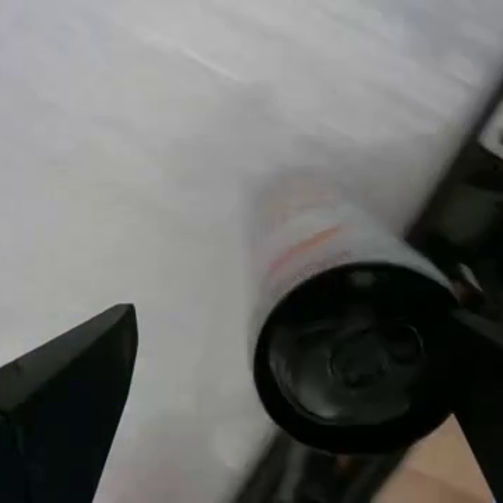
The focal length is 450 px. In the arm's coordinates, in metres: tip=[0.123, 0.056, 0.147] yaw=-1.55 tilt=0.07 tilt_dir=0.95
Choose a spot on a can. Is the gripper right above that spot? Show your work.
Can: pixel (351, 336)
Spot straight below the gripper: (289, 322)
Error right in the image: about 0.015 m
Error up in the image: about -0.001 m
Image right, in the arm's axes = (cos(yaw), sin(yaw)) = (cos(-1.55), sin(-1.55)) = (0.021, -1.000)
Image up, in the arm's axes = (-sin(yaw), cos(yaw)) = (1.000, 0.021)
Move = error right * image right + error up * image up = 0.015 * (0.021, -1.000) + (-0.001) * (1.000, 0.021) = (-0.001, -0.015) m
Goal = tip + move = (0.123, 0.056) + (-0.001, -0.015) = (0.122, 0.041) m
Distance to move = sqrt((-0.001)^2 + (-0.015)^2) = 0.015 m
Lined up (within 0.02 m)? 0.015 < 0.02, so yes
